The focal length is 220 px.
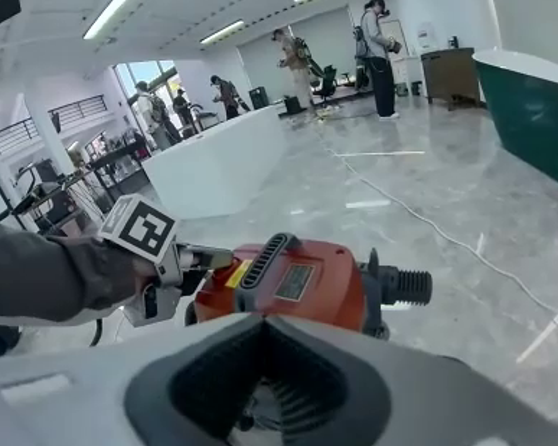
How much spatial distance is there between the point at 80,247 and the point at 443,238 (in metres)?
1.06

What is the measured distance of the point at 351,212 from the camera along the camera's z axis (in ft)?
3.65

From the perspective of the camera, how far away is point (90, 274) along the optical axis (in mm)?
193

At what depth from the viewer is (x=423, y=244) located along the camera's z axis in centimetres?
78.7

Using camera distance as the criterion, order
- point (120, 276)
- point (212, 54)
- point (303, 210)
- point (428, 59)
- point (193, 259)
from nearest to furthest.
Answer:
1. point (120, 276)
2. point (193, 259)
3. point (303, 210)
4. point (428, 59)
5. point (212, 54)

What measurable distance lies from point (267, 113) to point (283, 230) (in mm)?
1468

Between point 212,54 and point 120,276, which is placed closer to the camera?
point 120,276

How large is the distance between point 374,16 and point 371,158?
6.458 feet

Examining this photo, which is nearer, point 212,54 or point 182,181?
point 182,181

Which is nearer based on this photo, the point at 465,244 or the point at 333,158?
the point at 465,244

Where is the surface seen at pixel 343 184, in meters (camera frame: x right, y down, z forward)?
(0.436, -0.257, 1.411)

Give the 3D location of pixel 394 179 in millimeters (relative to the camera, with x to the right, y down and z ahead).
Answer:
(720, -259, 1254)

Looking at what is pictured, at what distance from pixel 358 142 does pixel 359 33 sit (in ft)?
5.04

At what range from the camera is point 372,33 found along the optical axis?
6.310ft

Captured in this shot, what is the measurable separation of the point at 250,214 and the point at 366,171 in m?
0.88

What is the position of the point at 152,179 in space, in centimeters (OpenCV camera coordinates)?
(-102.3, -33.9, 156.3)

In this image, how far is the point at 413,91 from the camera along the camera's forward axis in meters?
3.68

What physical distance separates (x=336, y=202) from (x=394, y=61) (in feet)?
15.46

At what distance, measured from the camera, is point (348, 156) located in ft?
5.90

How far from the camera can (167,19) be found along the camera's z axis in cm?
276.9

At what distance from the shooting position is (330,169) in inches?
66.09

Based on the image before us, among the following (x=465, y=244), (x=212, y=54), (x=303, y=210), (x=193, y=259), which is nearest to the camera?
(x=193, y=259)

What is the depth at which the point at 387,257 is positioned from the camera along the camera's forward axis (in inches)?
31.53
